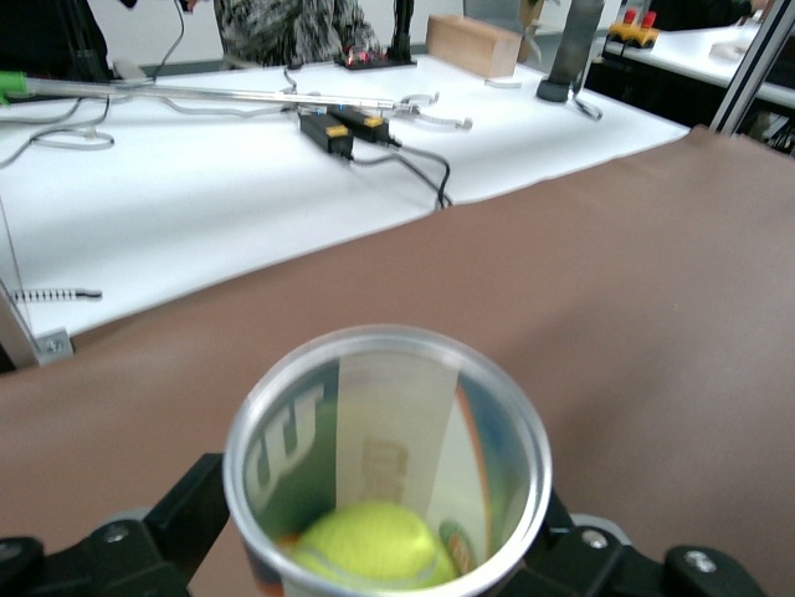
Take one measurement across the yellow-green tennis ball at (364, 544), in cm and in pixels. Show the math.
True size ≈ 4.6 cm
Opposite edges: (300, 537), (446, 553)
Apparent size = √((446 − 300)² + (553 − 537)²) = 147 px
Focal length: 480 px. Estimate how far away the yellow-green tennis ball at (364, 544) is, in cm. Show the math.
Distance = focal length × true size / apparent size = 480 × 4.6 / 147 = 15.0 cm
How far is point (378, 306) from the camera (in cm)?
46.1
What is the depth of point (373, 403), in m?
0.150
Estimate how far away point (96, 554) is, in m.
0.098
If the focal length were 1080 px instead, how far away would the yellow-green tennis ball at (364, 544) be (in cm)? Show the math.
Distance = focal length × true size / apparent size = 1080 × 4.6 / 147 = 33.8 cm
